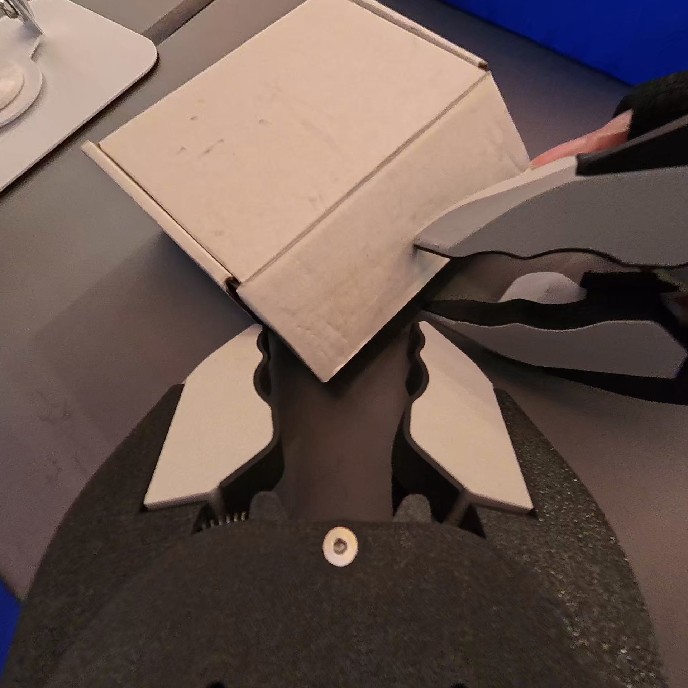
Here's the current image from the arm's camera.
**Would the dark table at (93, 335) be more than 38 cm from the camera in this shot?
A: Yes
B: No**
B: No

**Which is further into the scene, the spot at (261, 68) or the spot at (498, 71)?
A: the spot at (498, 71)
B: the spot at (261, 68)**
A: the spot at (498, 71)

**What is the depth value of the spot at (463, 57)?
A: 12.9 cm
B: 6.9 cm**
A: 12.9 cm

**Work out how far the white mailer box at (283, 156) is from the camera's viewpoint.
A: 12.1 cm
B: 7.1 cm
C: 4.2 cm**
A: 12.1 cm

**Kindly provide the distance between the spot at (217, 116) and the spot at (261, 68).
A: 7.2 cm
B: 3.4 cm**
B: 3.4 cm

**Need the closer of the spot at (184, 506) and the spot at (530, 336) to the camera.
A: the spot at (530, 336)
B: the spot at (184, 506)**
B: the spot at (184, 506)

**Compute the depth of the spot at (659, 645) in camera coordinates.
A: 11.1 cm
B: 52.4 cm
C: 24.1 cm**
A: 11.1 cm

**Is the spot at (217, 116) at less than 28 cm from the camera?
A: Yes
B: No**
A: Yes

